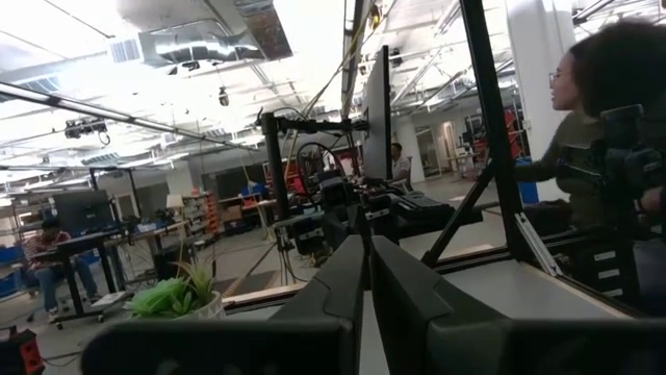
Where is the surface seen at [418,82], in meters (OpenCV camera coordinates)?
(1.021, -1.327, 4.139)

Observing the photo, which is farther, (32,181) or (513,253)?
(32,181)

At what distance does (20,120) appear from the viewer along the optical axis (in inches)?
154.65

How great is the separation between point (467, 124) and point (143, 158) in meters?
4.166

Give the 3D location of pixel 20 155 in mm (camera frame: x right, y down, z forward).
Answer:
(-3831, -425, 4048)

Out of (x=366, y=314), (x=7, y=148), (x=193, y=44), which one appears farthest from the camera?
(x=7, y=148)

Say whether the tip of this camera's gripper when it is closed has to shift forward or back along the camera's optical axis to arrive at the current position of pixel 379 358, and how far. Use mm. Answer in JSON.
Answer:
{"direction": "forward", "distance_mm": 301}

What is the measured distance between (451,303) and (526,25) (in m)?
2.776

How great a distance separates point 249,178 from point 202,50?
1803 mm

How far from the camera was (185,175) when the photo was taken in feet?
14.327

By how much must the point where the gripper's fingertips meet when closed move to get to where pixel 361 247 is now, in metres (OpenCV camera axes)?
(-0.003, -0.003, -0.015)

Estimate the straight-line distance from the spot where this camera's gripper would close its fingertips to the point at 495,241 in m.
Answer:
0.649

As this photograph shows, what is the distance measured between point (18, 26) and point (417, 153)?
12.714 ft

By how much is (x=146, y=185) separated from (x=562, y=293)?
15.495ft

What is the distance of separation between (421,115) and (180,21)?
2.757m

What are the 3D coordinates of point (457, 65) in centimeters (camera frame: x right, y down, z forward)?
(148.9, -153.9, 411.1)

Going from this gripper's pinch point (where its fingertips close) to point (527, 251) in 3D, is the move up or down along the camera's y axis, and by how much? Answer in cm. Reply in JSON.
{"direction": "down", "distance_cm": 8.5}

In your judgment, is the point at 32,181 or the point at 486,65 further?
the point at 32,181

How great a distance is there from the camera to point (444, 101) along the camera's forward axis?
13.623 ft

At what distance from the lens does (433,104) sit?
414.8 centimetres

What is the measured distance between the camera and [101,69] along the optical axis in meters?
3.201

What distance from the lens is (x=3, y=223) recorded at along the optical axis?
3560mm

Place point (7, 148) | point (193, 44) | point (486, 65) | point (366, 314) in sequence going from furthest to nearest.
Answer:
point (7, 148), point (193, 44), point (486, 65), point (366, 314)

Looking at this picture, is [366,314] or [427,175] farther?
[427,175]

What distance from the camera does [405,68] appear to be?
13.466 ft

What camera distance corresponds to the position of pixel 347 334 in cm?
3.6

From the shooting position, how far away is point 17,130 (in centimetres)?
393.4
